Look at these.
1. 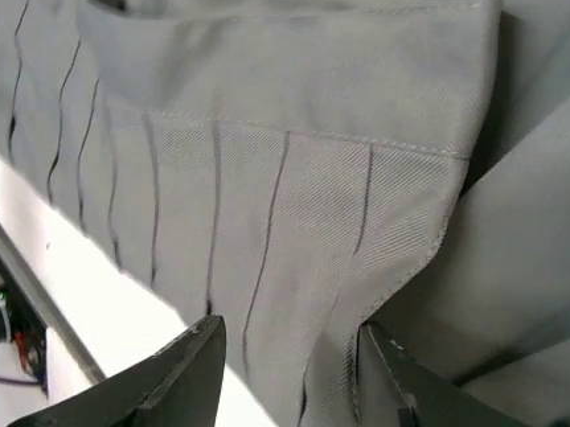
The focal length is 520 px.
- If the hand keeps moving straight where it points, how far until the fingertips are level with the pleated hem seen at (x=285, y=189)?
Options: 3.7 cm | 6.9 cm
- 6.9 cm
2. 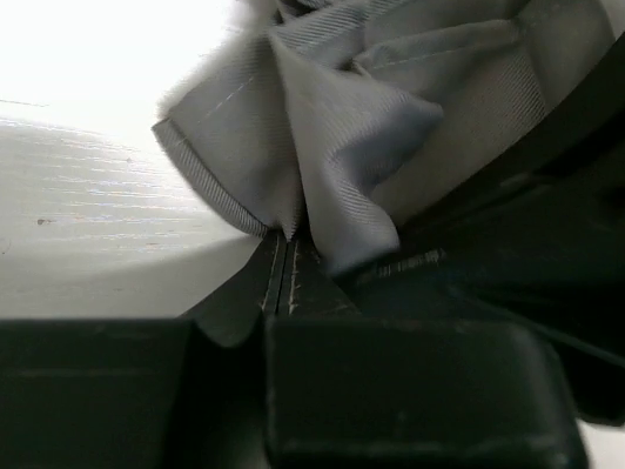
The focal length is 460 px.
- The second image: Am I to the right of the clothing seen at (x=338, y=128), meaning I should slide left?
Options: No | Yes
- No
